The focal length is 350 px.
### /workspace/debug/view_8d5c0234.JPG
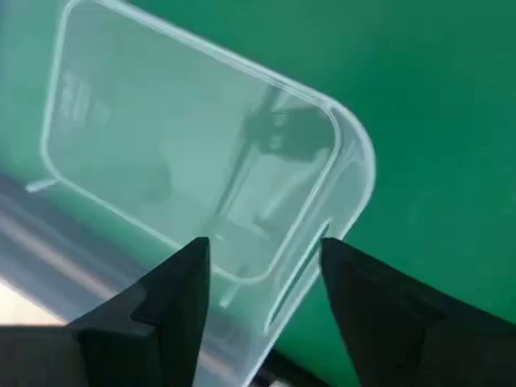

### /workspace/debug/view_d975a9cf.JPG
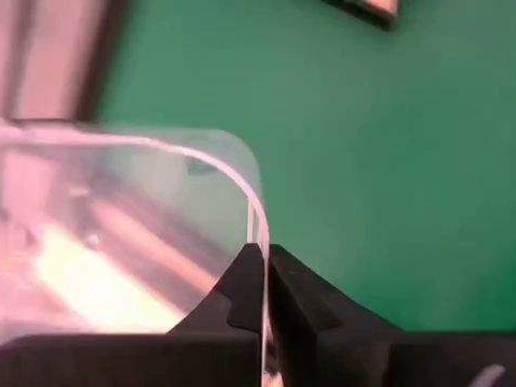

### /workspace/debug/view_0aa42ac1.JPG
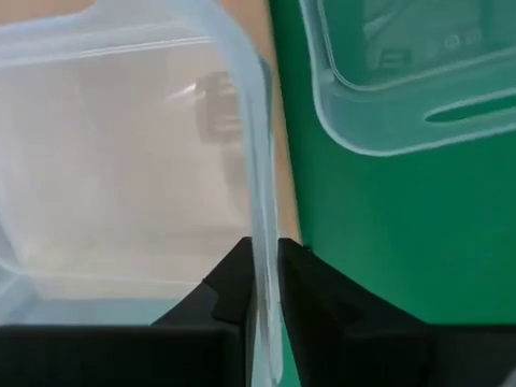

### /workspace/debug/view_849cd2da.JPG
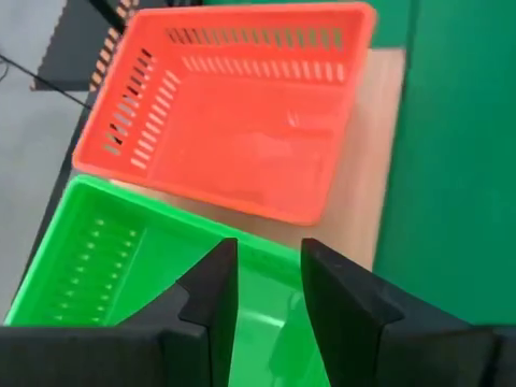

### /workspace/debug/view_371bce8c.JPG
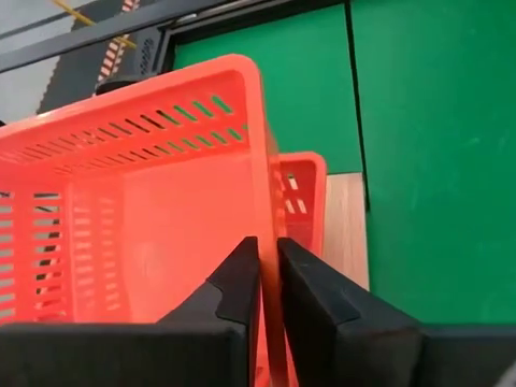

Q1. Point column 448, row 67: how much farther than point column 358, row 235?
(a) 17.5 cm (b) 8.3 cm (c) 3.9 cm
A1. (b)

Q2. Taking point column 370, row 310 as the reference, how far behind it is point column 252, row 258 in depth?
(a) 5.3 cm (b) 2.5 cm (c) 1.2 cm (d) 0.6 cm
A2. (b)

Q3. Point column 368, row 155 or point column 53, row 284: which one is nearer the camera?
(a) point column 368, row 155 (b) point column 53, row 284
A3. (b)

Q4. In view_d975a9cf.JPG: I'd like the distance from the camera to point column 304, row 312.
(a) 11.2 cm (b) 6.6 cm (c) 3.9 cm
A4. (b)

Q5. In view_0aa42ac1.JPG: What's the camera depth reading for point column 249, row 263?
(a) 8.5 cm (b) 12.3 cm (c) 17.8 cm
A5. (a)

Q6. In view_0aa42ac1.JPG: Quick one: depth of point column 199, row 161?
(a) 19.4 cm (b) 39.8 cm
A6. (a)

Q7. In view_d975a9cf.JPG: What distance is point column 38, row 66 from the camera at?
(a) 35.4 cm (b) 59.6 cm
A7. (a)

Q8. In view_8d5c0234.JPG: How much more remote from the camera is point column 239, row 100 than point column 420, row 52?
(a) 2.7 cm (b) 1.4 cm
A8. (a)

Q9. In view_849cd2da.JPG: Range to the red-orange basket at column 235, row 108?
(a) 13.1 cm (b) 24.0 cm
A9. (b)

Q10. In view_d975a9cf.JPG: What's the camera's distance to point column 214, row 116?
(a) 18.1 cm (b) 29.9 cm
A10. (b)

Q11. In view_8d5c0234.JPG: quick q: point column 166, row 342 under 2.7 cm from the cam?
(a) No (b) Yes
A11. (a)

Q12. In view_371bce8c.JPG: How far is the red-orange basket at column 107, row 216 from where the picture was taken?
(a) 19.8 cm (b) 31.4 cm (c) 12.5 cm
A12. (a)

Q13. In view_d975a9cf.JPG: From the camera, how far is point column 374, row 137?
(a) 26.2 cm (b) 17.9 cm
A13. (a)

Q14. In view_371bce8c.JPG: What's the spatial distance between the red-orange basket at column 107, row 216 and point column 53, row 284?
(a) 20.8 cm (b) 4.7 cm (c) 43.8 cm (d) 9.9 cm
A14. (b)

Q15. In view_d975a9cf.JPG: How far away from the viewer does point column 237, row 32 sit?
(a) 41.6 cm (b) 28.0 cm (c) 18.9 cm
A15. (b)

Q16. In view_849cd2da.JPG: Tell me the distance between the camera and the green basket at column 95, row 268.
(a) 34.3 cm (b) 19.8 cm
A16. (b)

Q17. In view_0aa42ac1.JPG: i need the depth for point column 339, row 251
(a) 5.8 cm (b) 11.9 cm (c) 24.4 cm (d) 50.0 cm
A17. (c)

